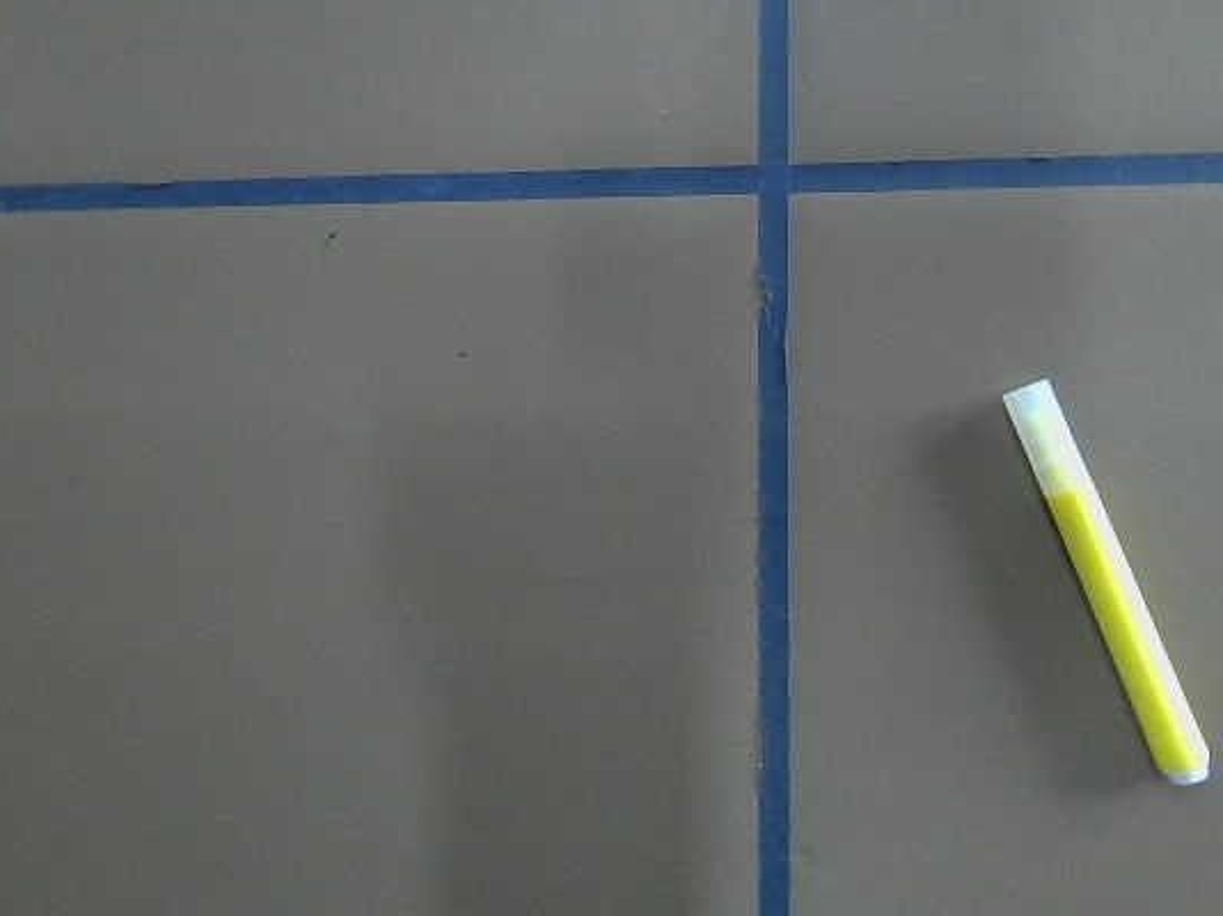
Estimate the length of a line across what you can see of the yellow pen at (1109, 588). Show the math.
Real size ≈ 13.4 cm
Endpoints: (1023, 388), (1193, 784)
Apparent size = √((1193 − 1023)² + (784 − 388)²) = 431 px
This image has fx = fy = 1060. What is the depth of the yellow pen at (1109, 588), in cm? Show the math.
Distance from the camera = focal length × real size ÷ apparent size = 1060 × 13.4 ÷ 431 = 33.0 cm
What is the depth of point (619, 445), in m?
0.36
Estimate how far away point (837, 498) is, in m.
0.36
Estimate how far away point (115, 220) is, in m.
0.39
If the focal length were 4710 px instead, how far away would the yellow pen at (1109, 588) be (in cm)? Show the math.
Distance from the camera = focal length × real size ÷ apparent size = 4710 × 13.4 ÷ 431 = 146.4 cm
